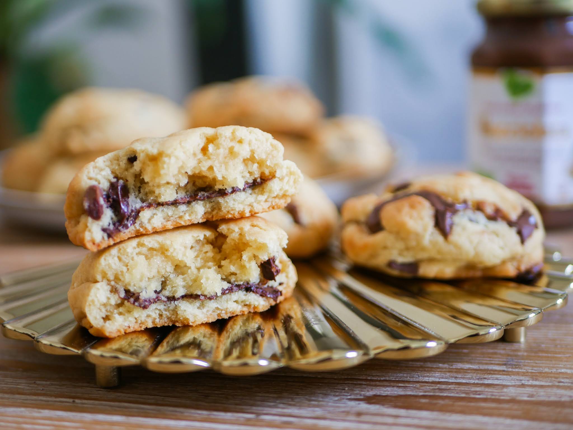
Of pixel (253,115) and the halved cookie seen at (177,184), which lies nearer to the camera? the halved cookie seen at (177,184)
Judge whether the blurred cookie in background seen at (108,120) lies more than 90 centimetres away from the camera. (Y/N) N
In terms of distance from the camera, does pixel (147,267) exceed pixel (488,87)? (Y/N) N
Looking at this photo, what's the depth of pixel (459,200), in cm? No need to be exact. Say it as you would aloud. thirty-two centimetres
